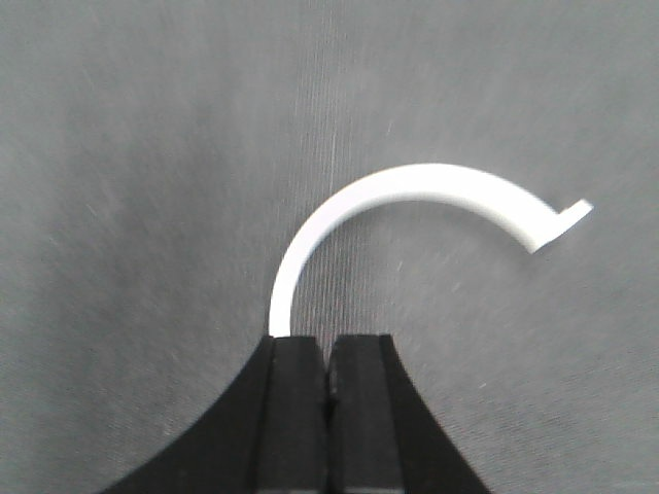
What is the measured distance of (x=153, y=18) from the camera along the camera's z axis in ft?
0.99

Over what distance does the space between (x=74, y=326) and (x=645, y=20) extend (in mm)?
369

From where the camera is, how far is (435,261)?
0.27m

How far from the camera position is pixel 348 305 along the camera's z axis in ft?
0.87

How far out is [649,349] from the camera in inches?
10.24

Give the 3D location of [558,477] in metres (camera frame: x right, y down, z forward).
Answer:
(0.115, 0.120, 0.244)

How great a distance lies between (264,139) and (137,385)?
0.468 feet

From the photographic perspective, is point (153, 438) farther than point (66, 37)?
No

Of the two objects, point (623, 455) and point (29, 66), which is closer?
point (623, 455)

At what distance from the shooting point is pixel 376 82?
0.961 ft

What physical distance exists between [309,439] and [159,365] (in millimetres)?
196

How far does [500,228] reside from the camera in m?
0.27

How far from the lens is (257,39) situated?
0.979 ft

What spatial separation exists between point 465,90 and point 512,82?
2.8cm

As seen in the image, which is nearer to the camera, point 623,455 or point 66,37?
point 623,455

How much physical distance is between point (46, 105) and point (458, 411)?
0.894 ft

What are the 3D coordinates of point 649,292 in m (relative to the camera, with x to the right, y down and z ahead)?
(0.172, 0.036, 0.267)

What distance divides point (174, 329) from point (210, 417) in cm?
18.4

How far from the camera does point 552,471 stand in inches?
9.62

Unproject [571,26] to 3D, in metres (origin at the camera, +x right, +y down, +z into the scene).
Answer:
(0.152, -0.119, 0.307)

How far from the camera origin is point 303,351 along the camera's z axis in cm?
10.0
